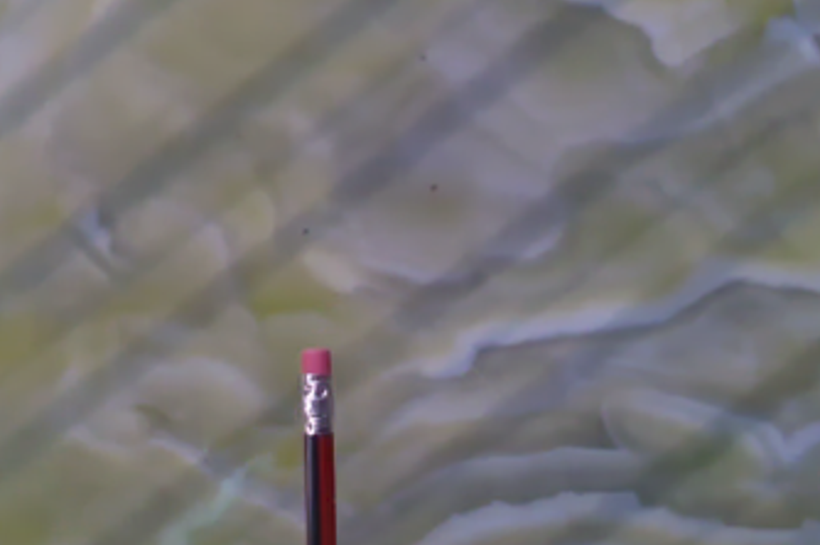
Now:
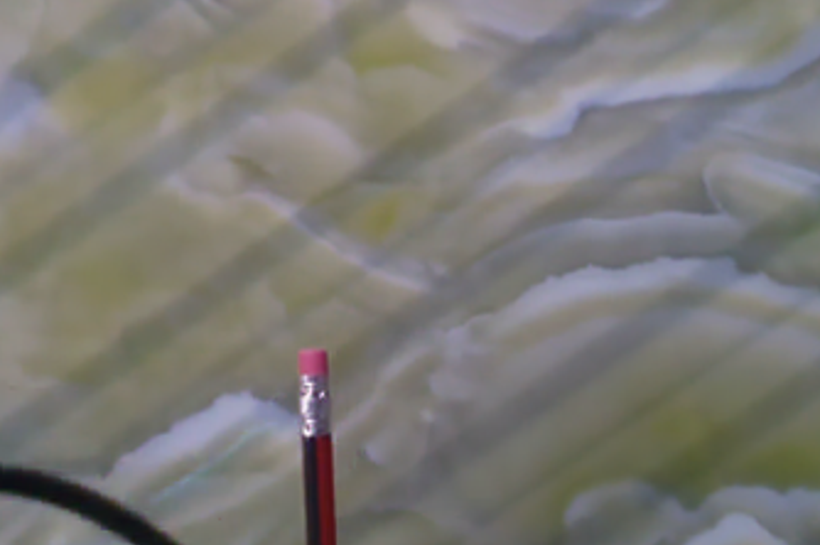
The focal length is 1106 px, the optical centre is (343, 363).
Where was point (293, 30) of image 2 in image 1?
[191, 279]
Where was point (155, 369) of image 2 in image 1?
out of view
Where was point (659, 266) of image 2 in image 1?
[562, 501]
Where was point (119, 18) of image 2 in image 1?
[18, 272]
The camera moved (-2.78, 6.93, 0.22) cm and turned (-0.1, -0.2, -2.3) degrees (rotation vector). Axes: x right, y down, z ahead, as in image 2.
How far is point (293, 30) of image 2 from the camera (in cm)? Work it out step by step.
In image 1: (191, 279)
Lens distortion: small
Corrected for the turn = (191, 279) rotated by (0.1, 0.2, 2.3) degrees = (198, 271)
Parallax in y = 271 - 30 = 241 px
Pixels from centre = 271 - 363 = -92 px
Depth = (focal length · move down - pixels from centre · move ahead) / parallax = (1106 · 6.93 - (-92) · 0.22) / 241 = (7664.58 - (-20.24)) / 241 = 7684.82 / 241 = 31.9 cm
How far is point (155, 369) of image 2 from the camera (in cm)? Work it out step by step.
In image 1: out of view, so can't triangulate
Estimated depth ≈ 32.3 cm
